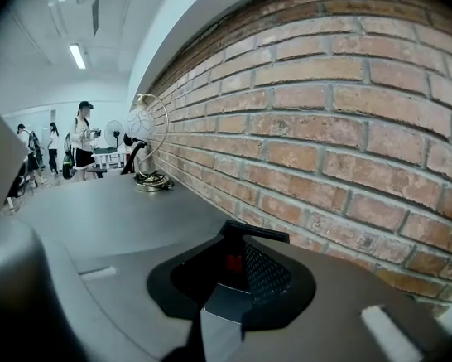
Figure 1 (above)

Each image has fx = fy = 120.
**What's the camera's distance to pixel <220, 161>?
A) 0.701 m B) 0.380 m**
B

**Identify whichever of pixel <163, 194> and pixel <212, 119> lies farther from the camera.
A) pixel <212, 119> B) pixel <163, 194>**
B

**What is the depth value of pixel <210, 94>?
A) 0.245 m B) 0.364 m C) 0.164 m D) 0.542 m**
B

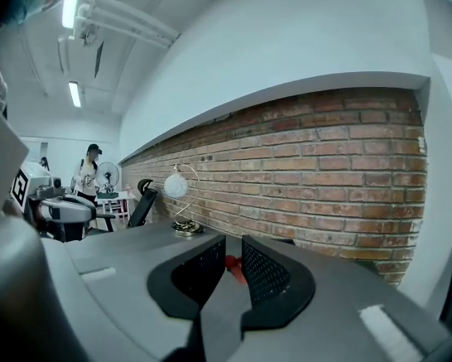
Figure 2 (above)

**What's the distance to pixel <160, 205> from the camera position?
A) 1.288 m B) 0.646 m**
A

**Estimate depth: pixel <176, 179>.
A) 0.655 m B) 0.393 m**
A

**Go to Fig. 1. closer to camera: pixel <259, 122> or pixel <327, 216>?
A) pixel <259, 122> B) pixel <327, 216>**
B

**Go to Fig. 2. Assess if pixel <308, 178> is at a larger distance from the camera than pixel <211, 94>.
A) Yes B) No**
B

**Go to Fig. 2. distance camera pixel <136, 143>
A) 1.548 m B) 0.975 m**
A

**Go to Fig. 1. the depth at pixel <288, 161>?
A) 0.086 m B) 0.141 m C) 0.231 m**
C

